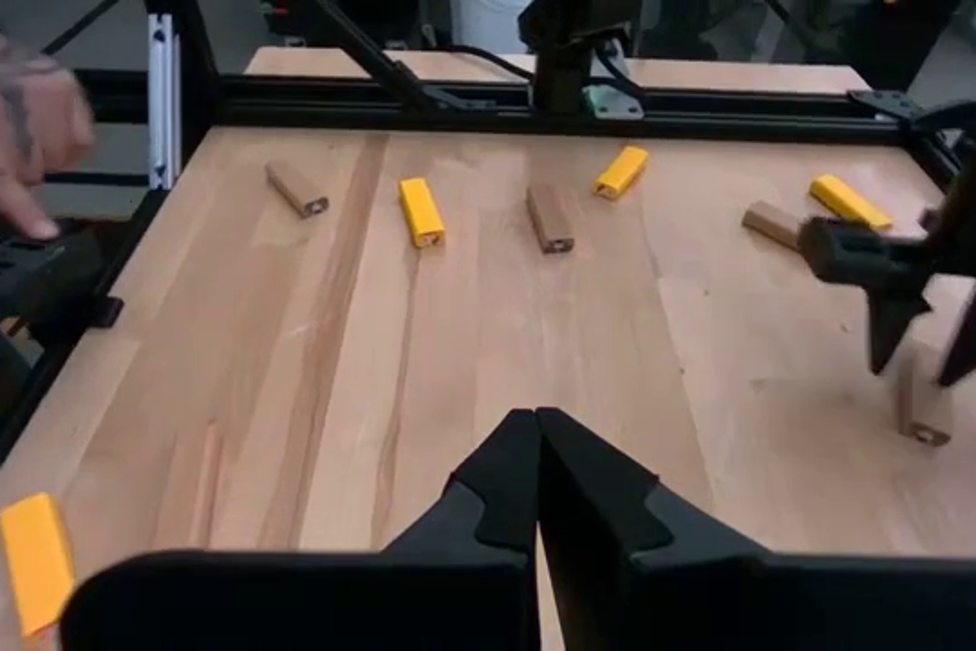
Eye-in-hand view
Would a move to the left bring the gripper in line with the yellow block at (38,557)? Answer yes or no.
yes

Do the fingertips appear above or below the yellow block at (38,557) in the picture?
above

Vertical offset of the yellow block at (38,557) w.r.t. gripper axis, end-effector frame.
down: 153 mm

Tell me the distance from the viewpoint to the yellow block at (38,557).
289 mm

